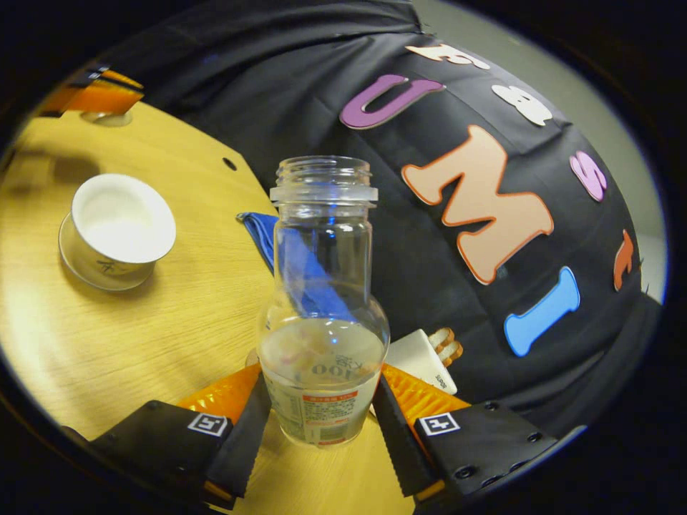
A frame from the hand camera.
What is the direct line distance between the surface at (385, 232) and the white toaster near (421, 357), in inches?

13.4 inches

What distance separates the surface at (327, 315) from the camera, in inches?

3.3 inches

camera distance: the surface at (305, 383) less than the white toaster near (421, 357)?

Yes

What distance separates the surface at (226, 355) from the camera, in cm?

18.8 centimetres

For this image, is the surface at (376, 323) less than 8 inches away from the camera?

Yes

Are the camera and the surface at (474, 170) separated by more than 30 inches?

No

